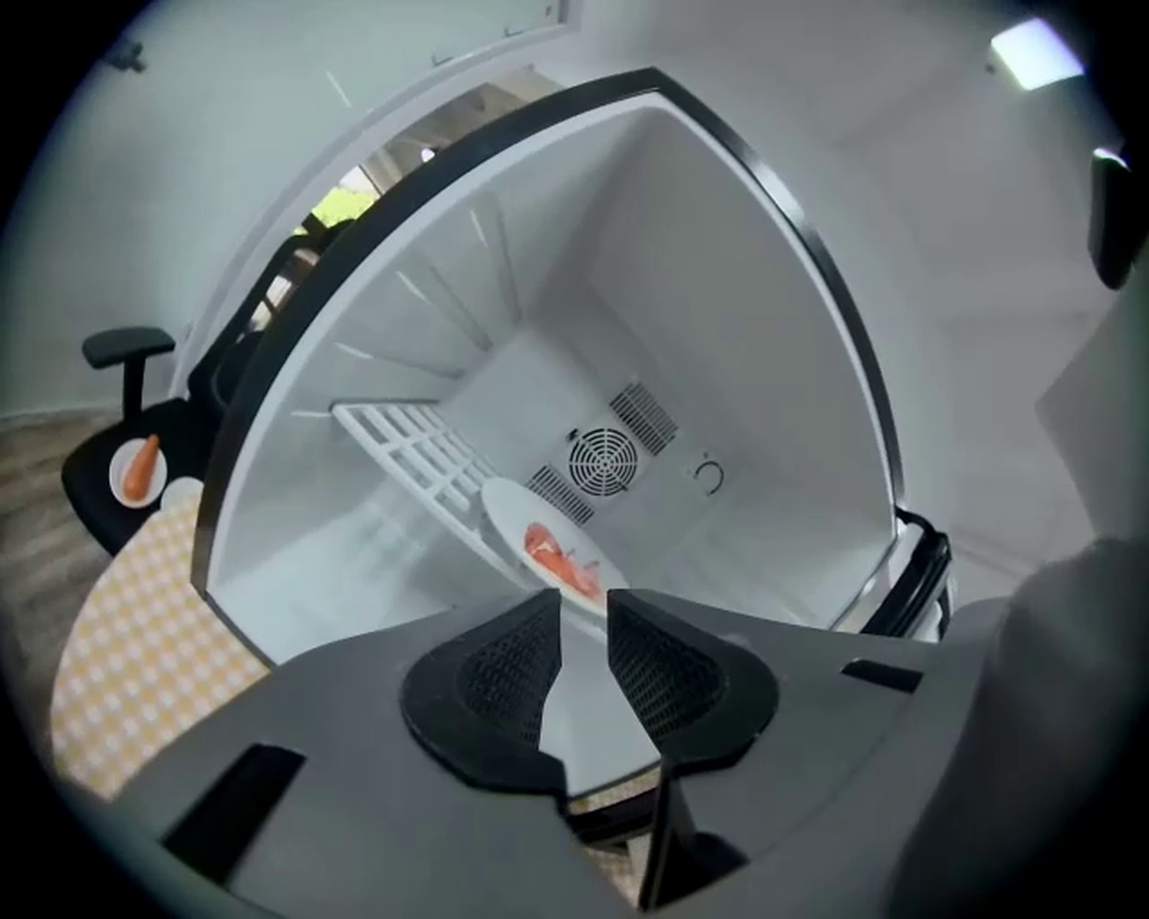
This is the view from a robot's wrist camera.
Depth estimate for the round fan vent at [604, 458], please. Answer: The camera is 31.1 cm from the round fan vent at [604, 458].
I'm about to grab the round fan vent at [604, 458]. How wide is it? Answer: It measures about 8.1 cm.
